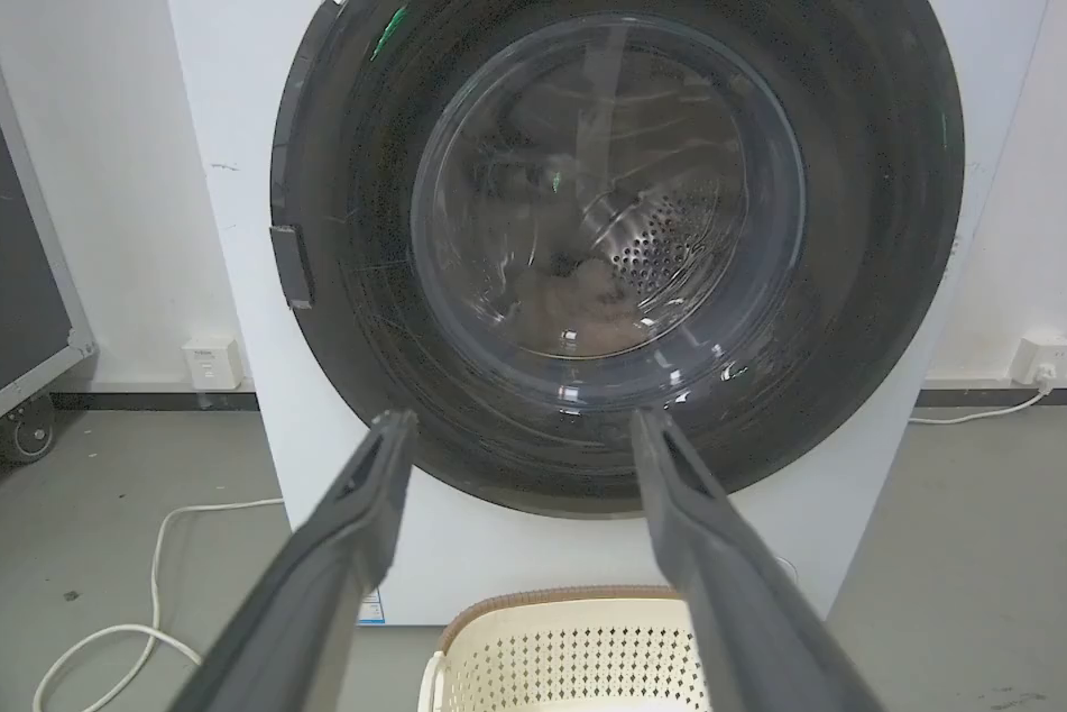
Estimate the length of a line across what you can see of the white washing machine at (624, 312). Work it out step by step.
Actual size ~ 59.8 cm
Edge pixels: (238, 312), (946, 312)
Size in pixels = 946 - 238 = 708 px
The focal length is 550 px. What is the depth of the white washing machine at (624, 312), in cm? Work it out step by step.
Depth = focal length * actual size / size in pixels = 550 * 59.8 / 708 = 46.5 cm
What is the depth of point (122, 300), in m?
1.04
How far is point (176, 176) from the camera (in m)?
0.93
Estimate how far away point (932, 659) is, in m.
0.64
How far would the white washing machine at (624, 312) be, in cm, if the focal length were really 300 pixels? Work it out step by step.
Depth = focal length * actual size / size in pixels = 300 * 59.8 / 708 = 25.3 cm
